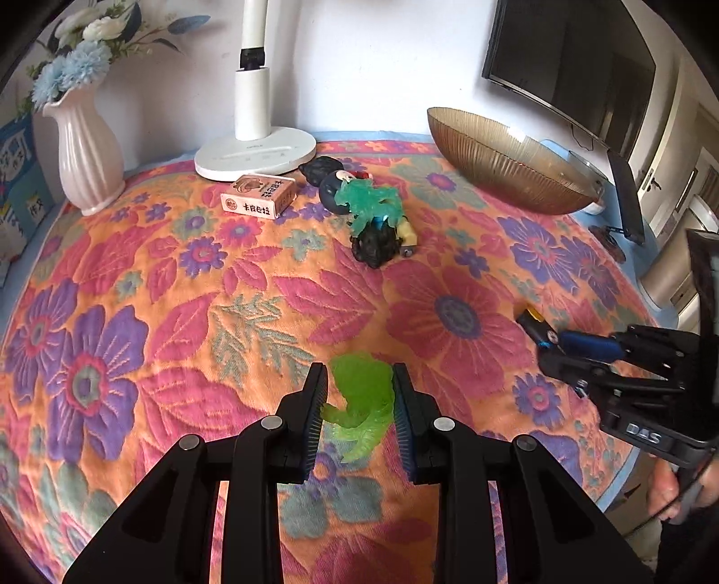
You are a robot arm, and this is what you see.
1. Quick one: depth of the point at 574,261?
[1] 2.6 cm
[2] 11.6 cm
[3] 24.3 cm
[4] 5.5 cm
3
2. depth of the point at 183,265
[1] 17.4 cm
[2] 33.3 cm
1
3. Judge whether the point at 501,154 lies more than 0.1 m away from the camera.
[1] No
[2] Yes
2
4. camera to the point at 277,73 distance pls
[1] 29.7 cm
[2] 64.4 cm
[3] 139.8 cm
1
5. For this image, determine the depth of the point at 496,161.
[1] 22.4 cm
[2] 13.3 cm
1
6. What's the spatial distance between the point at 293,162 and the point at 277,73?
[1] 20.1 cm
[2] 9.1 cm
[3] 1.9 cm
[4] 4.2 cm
1
